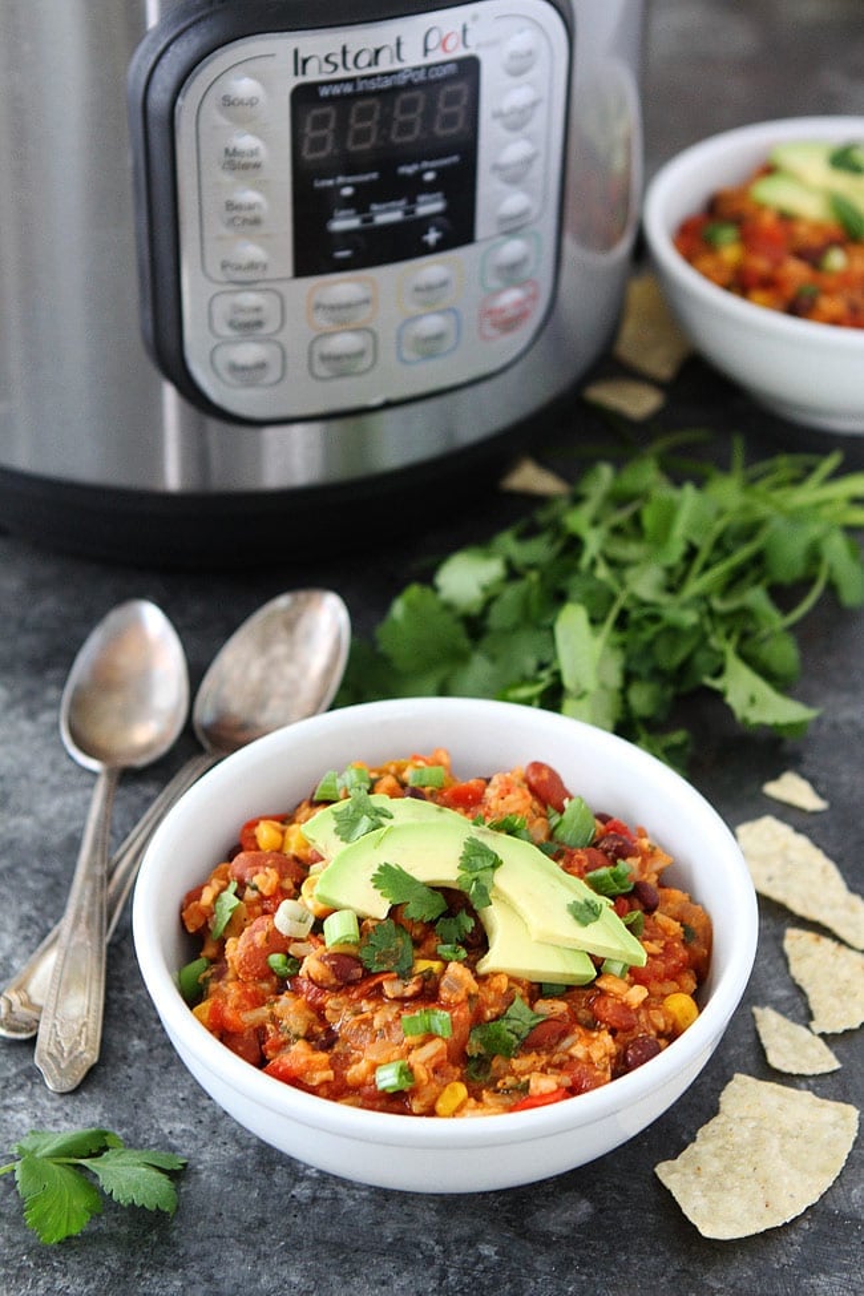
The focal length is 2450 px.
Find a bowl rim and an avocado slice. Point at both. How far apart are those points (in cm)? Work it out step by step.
Bowl rim: at (441, 1129), depth ~ 54.7 cm
Avocado slice: at (441, 869), depth ~ 59.1 cm
Difference in the image plane ~ 5.4 cm
Depth difference = 59.1 - 54.7 = 4.4 cm
Distance = sqrt(difference in the image plane**2 + depth difference**2) = sqrt(5.4**2 + 4.4**2) = 7.0 cm
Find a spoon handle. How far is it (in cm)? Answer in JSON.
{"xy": [80, 957], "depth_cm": 64.7}
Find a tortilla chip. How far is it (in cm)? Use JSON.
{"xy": [760, 1158], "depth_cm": 60.6}
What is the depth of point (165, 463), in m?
0.738
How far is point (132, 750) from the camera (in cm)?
72.8
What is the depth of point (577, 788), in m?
0.661
